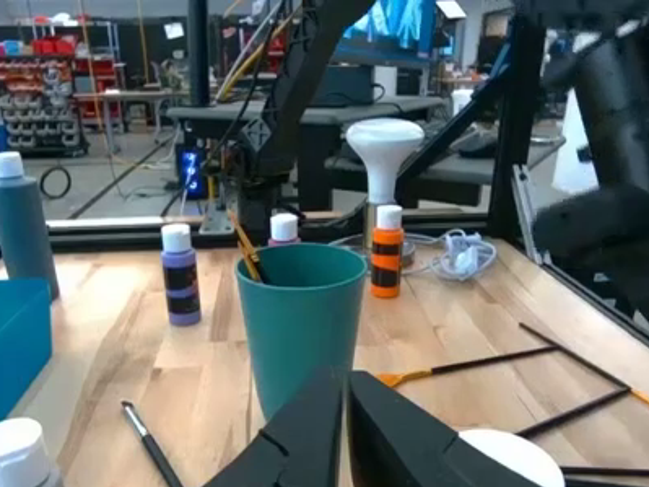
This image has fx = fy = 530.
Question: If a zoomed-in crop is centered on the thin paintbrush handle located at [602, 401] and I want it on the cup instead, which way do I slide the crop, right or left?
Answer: Left

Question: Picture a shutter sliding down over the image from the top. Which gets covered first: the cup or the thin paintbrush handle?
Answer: The cup

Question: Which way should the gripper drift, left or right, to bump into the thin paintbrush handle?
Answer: Right

